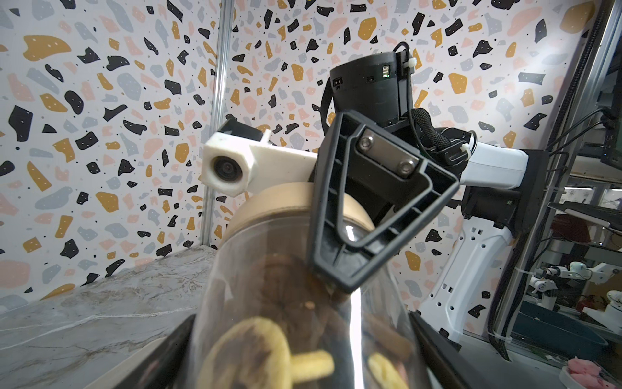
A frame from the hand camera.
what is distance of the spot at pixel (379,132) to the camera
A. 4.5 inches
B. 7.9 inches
A
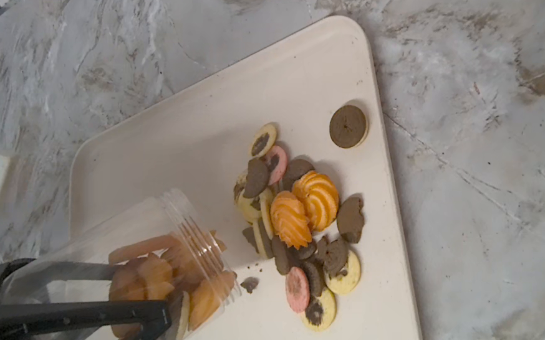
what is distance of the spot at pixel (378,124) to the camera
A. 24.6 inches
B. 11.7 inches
B
